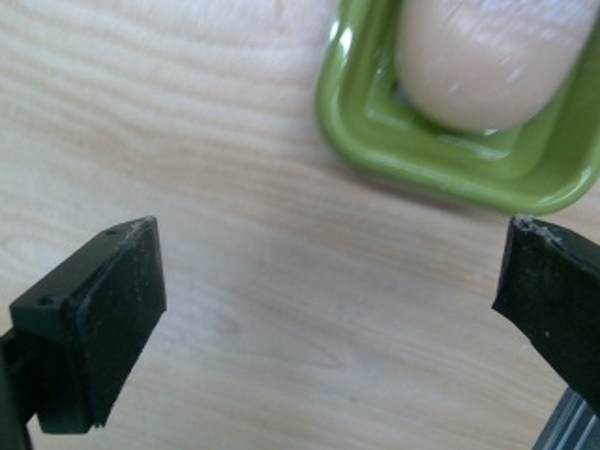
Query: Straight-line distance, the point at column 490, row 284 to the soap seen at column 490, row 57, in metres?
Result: roughly 0.094 metres
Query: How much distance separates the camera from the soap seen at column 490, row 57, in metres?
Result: That's 0.119 metres.
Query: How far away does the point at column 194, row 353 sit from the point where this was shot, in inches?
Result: 7.2 inches.
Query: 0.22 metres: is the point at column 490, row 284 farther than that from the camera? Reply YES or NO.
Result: NO
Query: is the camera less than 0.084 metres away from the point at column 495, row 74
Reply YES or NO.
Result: NO
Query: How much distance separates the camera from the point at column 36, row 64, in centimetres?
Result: Roughly 15.6 centimetres from the viewpoint.
